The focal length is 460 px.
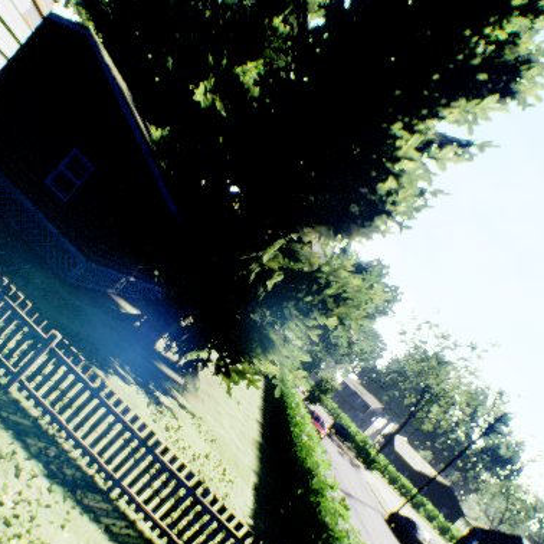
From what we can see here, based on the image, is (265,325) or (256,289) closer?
(256,289)

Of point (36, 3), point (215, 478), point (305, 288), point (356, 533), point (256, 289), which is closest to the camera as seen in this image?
point (36, 3)

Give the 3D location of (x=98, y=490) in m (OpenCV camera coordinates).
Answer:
(-2.88, 3.63, 6.90)

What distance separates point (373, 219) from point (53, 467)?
1272cm

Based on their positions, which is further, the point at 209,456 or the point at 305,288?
the point at 305,288

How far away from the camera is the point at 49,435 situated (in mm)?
7079

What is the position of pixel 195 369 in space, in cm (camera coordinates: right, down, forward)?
(-285, 365, 1625)

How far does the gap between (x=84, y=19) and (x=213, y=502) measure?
275 feet

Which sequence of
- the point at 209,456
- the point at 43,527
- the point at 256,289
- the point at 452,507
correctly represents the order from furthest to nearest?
the point at 452,507
the point at 256,289
the point at 209,456
the point at 43,527

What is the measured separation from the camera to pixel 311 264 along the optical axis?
17169mm

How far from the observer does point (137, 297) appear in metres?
24.4

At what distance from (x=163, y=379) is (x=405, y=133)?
35.8ft

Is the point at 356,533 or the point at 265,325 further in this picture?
the point at 265,325

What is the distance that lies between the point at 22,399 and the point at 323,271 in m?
11.4

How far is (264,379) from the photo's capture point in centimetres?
4467

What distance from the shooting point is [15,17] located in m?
5.64

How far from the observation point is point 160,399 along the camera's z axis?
13422 mm

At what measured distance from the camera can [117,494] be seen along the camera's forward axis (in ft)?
23.3

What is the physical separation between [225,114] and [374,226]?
23.8 feet

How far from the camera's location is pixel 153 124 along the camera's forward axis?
27769mm

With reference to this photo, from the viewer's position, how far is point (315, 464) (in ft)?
49.5

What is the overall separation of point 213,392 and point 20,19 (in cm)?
1713

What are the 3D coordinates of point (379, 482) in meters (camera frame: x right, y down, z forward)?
(13.24, 26.64, 55.62)
